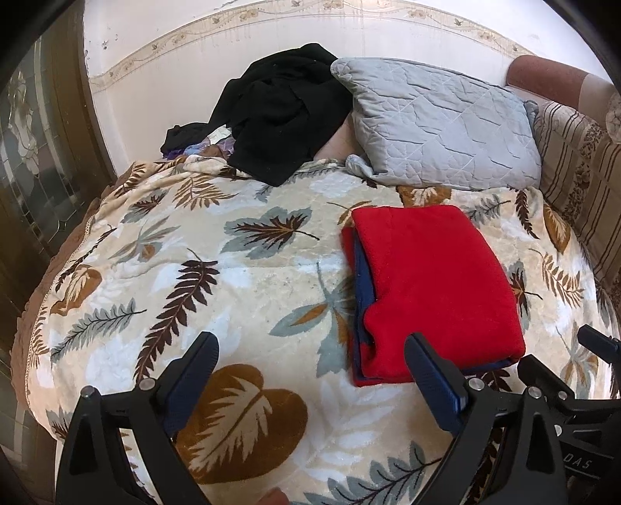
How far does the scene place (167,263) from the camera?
0.997ft

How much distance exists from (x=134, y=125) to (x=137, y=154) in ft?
0.524

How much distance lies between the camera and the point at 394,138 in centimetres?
40.1

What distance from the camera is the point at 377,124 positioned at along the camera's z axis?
408 mm

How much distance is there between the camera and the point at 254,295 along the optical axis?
0.284m

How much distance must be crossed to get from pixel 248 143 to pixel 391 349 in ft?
1.783

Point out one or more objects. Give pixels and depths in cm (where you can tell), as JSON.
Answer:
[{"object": "wooden glass door", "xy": [35, 155]}, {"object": "grey quilted pillow", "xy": [438, 124], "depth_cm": 39.6}, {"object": "leaf-patterned blanket", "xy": [252, 272], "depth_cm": 31.1}]

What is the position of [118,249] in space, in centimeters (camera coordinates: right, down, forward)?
(-38.3, -3.6, 36.5)

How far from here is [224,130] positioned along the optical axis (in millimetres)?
622

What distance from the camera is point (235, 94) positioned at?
577 millimetres

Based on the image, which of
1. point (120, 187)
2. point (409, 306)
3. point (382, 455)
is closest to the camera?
point (382, 455)

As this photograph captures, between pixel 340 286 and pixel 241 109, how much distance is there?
1.859 ft

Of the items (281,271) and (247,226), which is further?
(247,226)

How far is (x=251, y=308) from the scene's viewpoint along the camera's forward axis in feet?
0.891

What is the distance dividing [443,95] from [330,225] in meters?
0.443

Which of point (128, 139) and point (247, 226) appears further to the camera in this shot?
point (128, 139)

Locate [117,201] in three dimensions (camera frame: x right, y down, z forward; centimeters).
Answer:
(-53.2, -18.1, 48.0)

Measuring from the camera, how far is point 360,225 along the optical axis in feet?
0.962
